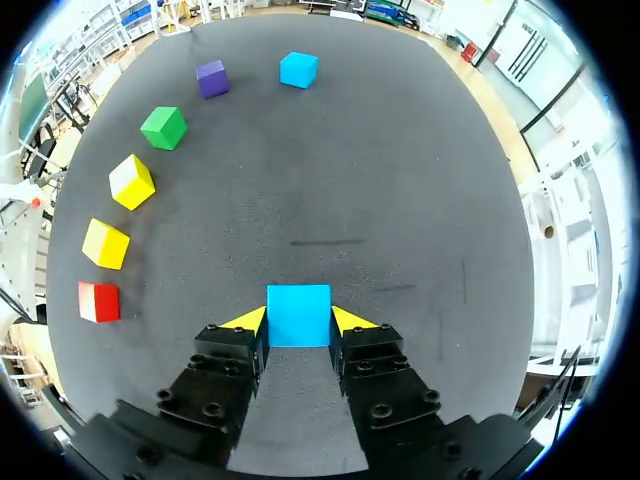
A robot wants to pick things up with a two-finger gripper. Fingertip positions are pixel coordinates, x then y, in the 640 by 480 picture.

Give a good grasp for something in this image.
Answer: [[141, 134], [200, 129]]

